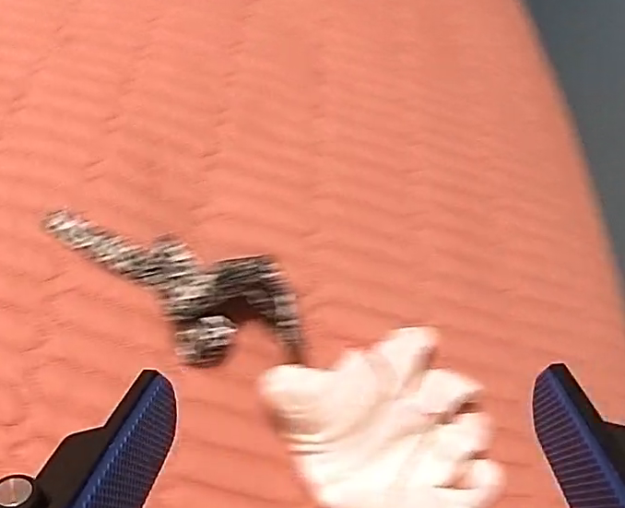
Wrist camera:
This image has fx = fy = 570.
Q: What's the camera's distance to the surface at (188, 234)?
A: Somewhere near 29.4 cm.
Q: Looking at this photo, is the quilted bedspread at (66, 61) or the surface at (240, 317) farther from where the picture was taken?
A: I think the quilted bedspread at (66, 61).
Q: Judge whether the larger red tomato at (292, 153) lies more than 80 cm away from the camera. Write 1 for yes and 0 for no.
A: The camera can't see the larger red tomato from here.
